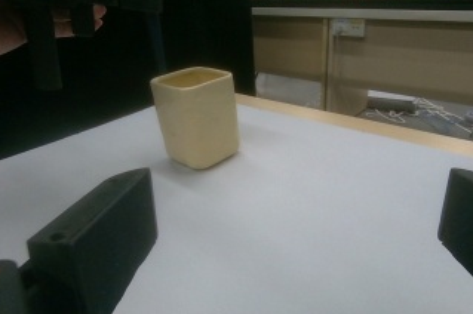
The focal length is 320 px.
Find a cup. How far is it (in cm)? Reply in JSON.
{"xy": [193, 91], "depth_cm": 35.7}
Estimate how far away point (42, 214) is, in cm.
34.7
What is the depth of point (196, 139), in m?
0.384
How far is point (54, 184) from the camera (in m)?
0.397
